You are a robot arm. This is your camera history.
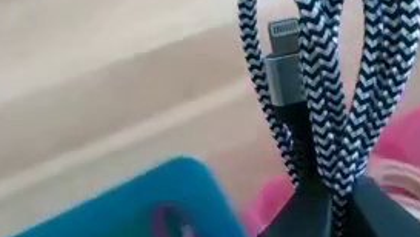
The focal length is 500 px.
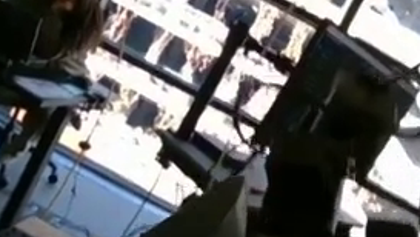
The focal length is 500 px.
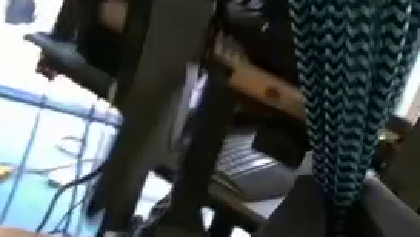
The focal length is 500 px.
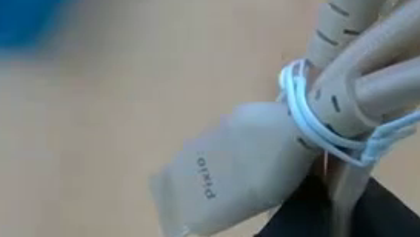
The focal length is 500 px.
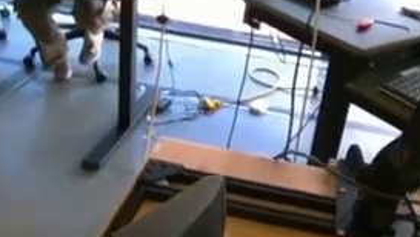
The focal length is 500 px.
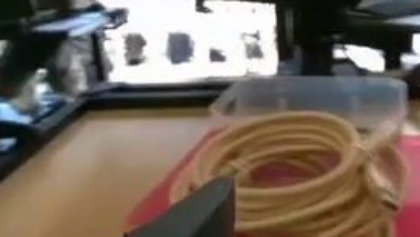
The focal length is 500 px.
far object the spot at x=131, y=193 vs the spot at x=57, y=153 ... The spot at x=57, y=153.
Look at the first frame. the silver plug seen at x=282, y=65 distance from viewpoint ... 4.1 inches.
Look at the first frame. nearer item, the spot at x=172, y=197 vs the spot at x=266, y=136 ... The spot at x=172, y=197.
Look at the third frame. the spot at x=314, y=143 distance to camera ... 3.6 inches.
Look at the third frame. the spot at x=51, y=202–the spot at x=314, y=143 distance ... 94.6 inches.
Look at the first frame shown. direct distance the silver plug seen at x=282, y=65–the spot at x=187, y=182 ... 8.0 inches.
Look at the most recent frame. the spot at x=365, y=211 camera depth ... 12.4 inches.
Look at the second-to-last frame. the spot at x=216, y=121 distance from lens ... 102.9 inches.
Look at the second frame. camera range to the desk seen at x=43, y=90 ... 83.3 inches.
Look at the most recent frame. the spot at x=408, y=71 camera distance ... 30.2 inches.
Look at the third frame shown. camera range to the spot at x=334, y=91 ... 3.4 inches.
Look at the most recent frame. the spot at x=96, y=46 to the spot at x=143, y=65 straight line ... 53.8 inches.
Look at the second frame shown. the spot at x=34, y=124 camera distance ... 115.5 inches.
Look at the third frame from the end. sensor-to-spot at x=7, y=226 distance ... 10.6 inches.
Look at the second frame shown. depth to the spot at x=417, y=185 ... 133.7 inches.
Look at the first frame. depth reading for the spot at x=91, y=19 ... 14.8 inches.
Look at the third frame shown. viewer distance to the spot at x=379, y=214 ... 3.2 inches.
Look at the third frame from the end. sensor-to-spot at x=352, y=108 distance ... 3.2 inches.
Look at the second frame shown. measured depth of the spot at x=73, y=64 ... 109.3 inches.
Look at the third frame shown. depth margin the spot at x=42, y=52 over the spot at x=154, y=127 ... 41.4 inches.
